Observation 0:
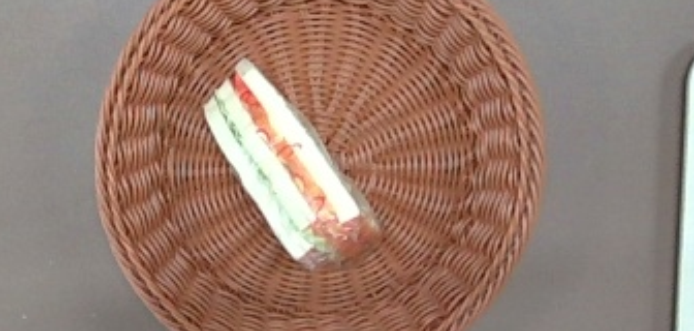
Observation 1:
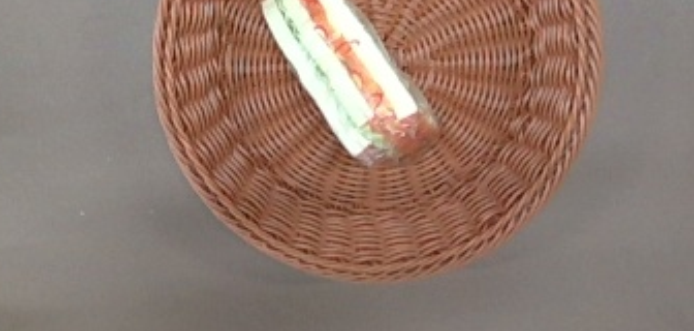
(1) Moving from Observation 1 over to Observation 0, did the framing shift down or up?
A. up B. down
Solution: A
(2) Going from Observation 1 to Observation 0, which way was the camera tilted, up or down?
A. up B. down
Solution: A
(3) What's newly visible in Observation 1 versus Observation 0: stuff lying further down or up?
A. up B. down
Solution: B
